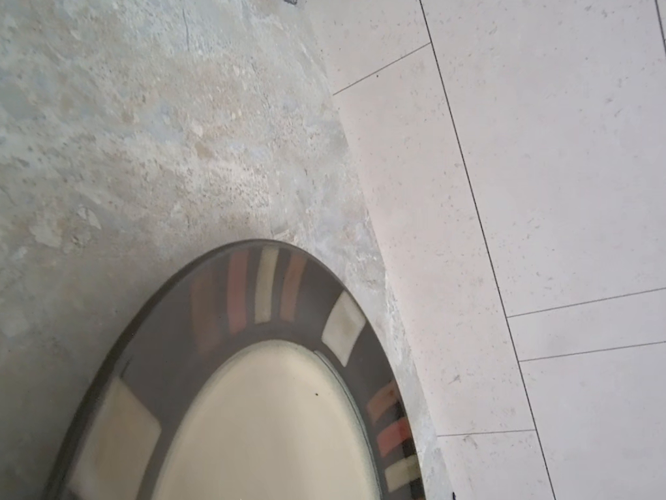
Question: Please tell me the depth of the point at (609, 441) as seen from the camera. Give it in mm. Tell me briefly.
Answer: I'd estimate 391 mm.

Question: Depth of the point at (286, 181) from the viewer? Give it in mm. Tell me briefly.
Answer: About 242 mm from the camera.

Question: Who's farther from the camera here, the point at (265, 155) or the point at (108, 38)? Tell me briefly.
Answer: The farther one is the point at (265, 155).

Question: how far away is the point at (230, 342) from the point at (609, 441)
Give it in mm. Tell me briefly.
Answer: ~375 mm

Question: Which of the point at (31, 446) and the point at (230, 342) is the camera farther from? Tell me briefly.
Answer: The point at (230, 342) lies farther out.

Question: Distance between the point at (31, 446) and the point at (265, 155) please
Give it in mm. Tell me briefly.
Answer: Roughly 170 mm.

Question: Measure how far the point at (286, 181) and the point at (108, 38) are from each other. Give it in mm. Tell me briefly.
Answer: About 115 mm apart.

